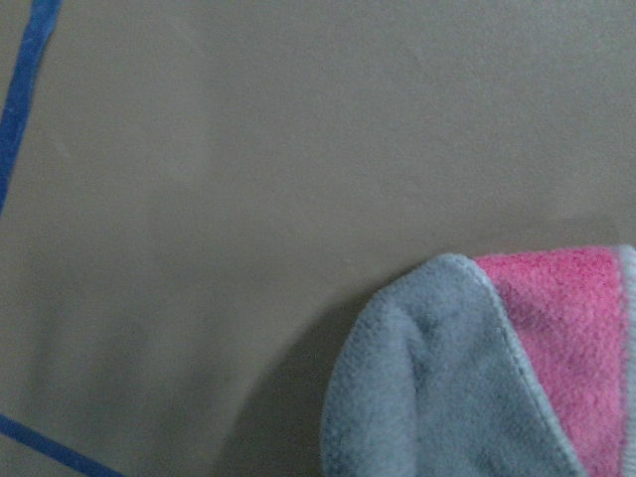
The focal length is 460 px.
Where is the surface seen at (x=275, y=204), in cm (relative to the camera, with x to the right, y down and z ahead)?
(-1.6, -1.2, 16.4)

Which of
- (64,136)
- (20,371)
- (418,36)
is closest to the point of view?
(418,36)

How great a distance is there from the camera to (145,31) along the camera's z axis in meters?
0.153

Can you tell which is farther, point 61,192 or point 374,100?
point 61,192

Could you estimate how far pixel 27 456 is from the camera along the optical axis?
8.31 inches

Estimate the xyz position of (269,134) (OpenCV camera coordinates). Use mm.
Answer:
(-17, -35, 157)

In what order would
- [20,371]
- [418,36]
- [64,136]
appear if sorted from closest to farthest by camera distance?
[418,36]
[64,136]
[20,371]

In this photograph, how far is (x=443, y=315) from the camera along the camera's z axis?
0.494 feet

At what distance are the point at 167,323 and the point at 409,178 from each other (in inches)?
4.30

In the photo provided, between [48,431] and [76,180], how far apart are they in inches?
4.63

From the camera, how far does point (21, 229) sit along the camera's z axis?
179mm

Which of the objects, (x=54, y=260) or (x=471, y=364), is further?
(x=54, y=260)

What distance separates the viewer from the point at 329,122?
0.505ft

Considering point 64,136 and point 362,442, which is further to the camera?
point 64,136

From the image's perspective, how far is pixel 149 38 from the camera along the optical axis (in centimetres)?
15.3

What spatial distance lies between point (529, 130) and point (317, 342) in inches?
4.15

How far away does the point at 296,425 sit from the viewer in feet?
0.620

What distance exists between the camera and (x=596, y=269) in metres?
0.146

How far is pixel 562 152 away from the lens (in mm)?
148

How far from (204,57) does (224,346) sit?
107 millimetres

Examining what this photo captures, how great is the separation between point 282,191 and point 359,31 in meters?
0.058

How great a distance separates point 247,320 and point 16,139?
0.356ft

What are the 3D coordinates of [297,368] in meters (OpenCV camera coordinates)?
(-0.009, 0.052, 0.181)
